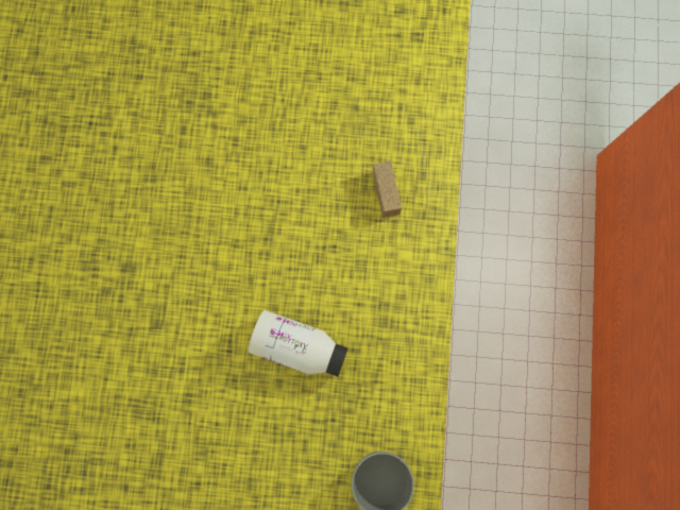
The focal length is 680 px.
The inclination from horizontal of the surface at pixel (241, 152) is 0 degrees.
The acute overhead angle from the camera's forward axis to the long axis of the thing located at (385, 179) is 8 degrees.
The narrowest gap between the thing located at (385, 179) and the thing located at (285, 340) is 0.133 meters.
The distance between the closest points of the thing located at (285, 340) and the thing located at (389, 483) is 0.078 meters.
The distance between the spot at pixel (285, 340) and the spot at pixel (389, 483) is 0.175 meters.
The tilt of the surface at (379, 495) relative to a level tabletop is 0 degrees.
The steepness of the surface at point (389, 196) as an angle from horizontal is 0 degrees.
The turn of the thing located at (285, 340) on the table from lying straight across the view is 20 degrees.
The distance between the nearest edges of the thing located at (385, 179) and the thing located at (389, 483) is 0.233 meters.
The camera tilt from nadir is 10 degrees.
